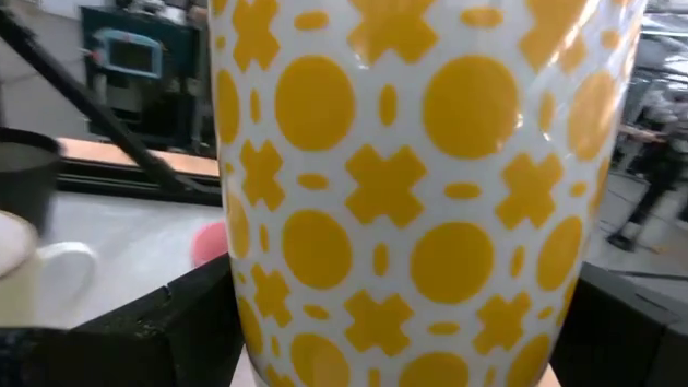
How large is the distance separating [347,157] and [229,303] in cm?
5.1

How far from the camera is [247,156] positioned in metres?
0.061

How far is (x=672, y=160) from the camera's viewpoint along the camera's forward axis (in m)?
3.076

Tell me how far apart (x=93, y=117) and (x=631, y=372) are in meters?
0.562

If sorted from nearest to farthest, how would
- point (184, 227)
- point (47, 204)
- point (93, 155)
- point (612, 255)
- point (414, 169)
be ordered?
1. point (414, 169)
2. point (47, 204)
3. point (184, 227)
4. point (93, 155)
5. point (612, 255)

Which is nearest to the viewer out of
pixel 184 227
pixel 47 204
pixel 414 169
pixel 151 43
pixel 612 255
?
pixel 414 169

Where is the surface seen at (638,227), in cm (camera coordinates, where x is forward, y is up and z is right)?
(308.2, -30.8, 263.1)

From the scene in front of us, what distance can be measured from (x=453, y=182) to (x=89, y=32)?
2.801 meters

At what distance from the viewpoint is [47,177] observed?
1.184 feet

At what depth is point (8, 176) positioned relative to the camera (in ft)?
1.075

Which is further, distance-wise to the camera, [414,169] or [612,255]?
[612,255]

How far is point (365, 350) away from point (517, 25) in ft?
0.181

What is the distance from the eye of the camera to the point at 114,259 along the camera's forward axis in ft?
1.306

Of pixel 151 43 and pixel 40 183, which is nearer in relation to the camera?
pixel 40 183

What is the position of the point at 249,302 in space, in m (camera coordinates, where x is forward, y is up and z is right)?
(0.070, -0.022, -0.019)

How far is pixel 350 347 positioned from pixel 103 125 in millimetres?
527

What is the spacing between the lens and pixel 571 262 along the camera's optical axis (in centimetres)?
6.3

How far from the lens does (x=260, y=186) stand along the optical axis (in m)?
0.061

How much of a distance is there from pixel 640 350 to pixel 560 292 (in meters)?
0.016

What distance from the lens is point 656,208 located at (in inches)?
120.27

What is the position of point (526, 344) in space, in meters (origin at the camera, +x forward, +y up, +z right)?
(0.064, -0.028, 0.034)

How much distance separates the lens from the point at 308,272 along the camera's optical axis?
2.36 inches

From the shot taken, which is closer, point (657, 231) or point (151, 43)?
point (151, 43)
